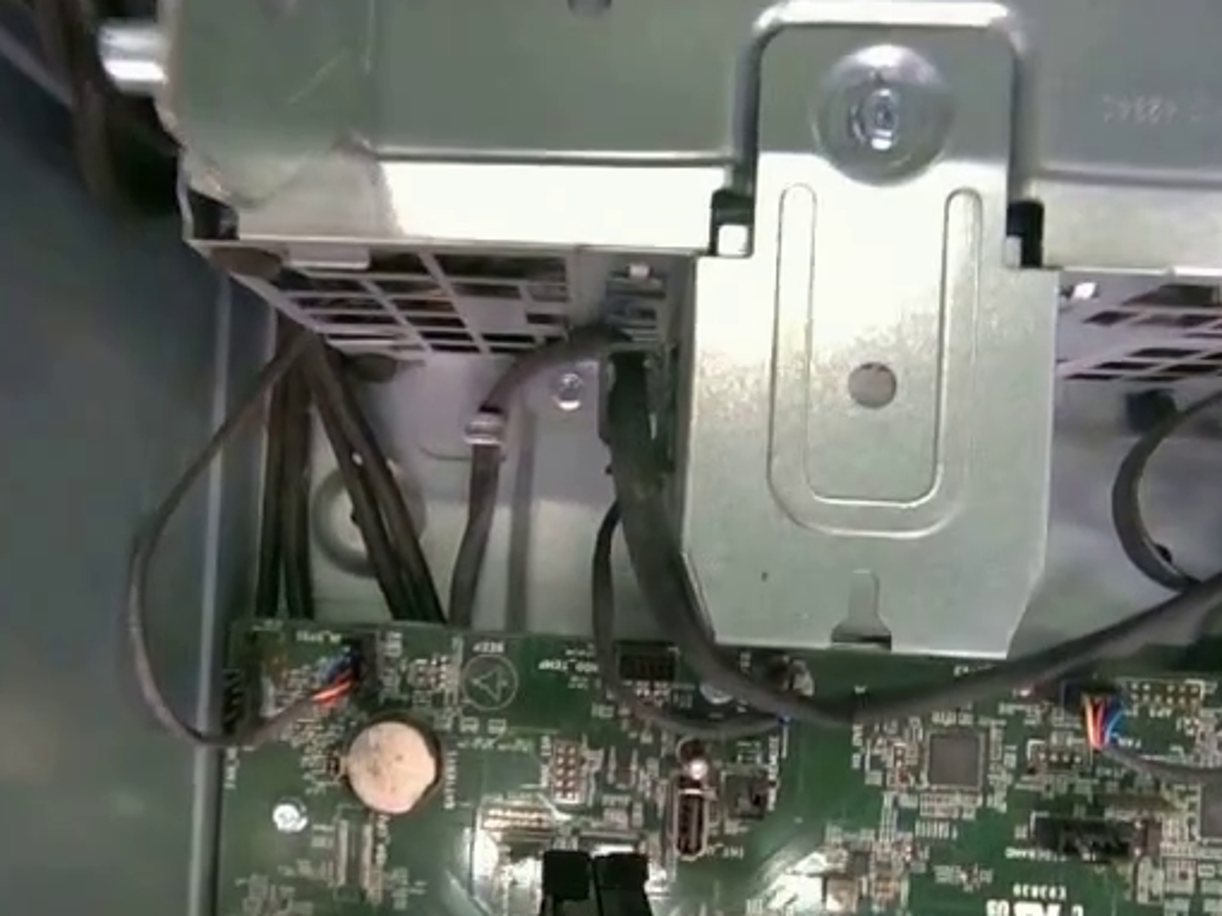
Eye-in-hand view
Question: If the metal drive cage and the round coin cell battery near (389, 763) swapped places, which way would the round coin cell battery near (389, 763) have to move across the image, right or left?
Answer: right

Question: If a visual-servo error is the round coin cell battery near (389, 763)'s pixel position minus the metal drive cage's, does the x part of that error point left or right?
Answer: left

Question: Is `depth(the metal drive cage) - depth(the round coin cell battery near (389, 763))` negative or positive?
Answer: negative

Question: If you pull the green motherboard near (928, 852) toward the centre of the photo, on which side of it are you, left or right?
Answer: left

